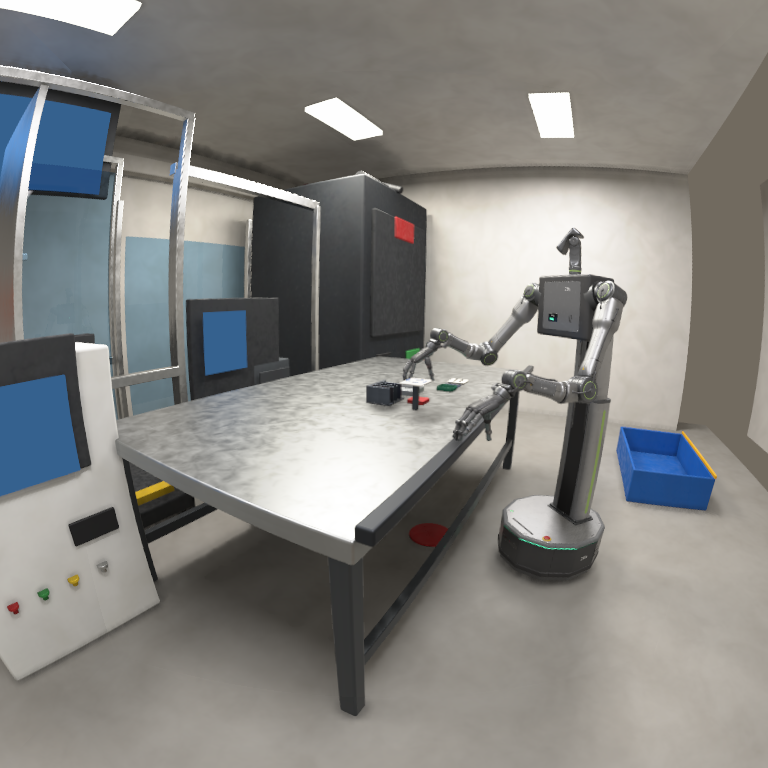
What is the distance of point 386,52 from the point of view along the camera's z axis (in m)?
2.24

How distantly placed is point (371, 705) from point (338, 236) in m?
3.87

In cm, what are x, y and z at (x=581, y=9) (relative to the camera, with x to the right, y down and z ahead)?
(119.4, -226.4, 143.2)

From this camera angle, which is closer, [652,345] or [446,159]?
[652,345]

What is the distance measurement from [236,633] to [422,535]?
122.9 cm

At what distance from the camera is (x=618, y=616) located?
143.8 centimetres

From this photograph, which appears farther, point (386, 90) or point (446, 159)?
point (446, 159)

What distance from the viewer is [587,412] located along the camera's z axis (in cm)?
180.9

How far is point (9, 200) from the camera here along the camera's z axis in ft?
4.34

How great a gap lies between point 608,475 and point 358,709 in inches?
112.61

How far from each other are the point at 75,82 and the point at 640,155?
16.977 feet

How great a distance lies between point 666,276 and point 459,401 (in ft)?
12.71

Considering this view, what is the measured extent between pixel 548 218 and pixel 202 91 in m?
4.19

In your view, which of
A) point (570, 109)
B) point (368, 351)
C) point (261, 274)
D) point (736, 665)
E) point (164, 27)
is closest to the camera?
point (736, 665)

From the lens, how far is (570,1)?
1387 millimetres

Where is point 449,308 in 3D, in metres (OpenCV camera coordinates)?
(0.900, -1.038, 5.371)

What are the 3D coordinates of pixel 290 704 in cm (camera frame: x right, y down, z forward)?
(-33.4, 114.6, 107.8)

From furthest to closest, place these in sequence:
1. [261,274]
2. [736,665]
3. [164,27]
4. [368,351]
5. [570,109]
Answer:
[261,274]
[368,351]
[570,109]
[164,27]
[736,665]

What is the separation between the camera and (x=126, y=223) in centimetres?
342.9

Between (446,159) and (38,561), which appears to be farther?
(446,159)

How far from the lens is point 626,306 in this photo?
426.1cm

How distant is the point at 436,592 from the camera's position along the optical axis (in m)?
1.76

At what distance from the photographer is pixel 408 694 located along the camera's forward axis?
1.15 meters
